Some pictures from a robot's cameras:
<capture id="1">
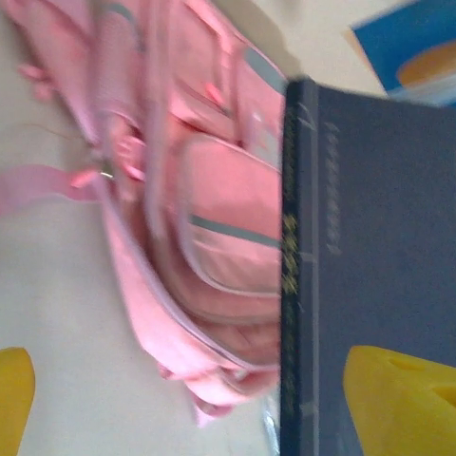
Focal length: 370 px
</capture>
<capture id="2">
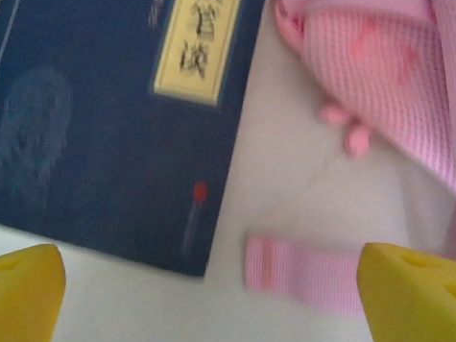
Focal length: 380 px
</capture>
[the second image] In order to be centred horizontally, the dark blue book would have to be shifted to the right.
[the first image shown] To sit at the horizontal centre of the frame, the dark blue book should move left.
